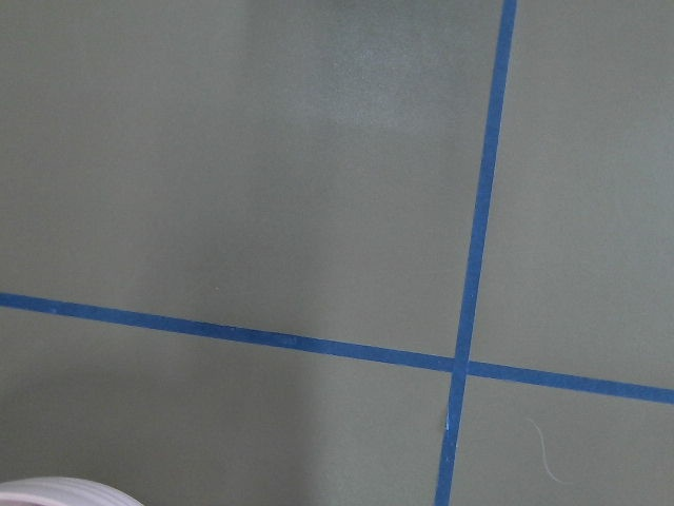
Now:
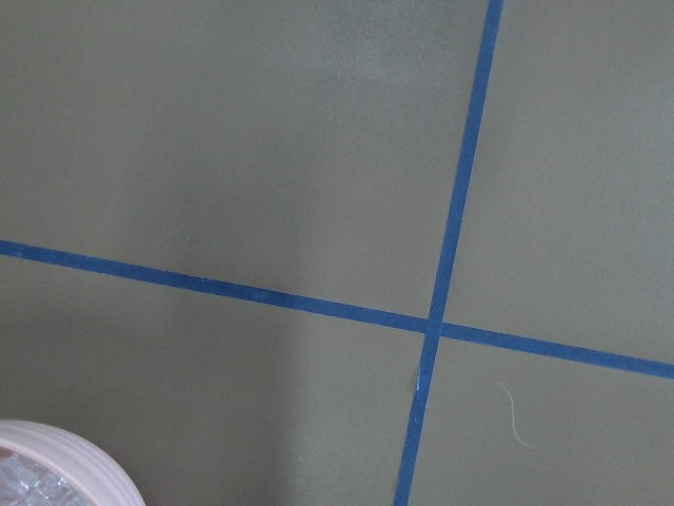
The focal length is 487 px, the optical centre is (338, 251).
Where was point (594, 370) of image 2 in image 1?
[621, 402]
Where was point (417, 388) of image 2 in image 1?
[447, 427]
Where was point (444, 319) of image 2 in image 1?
[470, 358]
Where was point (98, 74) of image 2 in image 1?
[126, 134]
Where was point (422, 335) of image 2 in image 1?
[449, 374]
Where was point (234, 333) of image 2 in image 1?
[264, 380]
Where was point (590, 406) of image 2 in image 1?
[619, 439]
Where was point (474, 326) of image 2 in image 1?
[500, 363]
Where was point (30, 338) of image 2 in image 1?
[65, 393]
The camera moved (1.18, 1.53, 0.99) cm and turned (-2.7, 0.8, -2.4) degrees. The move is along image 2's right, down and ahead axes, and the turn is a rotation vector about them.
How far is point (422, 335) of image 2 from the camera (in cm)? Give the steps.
In image 1: (449, 374)
Lens distortion: small
With the camera's turn undone = (449, 374) rotated by (2.7, -0.8, 2.4) degrees = (436, 354)
Disparity in y = 354 - 335 = 19 px
Pixels from centre = 354 - 251 = 103 px
Depth = (focal length · move down - pixels from centre · move ahead) / disparity = (487 · 1.53 - 103 · 0.99) / 19 = (745.11 - 101.97) / 19 = 643.14 / 19 = 33.8 cm
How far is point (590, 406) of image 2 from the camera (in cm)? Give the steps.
In image 1: (619, 439)
Lens distortion: small
With the camera's turn undone = (619, 439) rotated by (2.7, -0.8, 2.4) degrees = (598, 423)
Disparity in y = 423 - 406 = 17 px
Pixels from centre = 423 - 251 = 172 px
Depth = (focal length · move down - pixels from centre · move ahead) / disparity = (487 · 1.53 - 172 · 0.99) / 17 = (745.11 - 170.28) / 17 = 574.83 / 17 = 33.8 cm
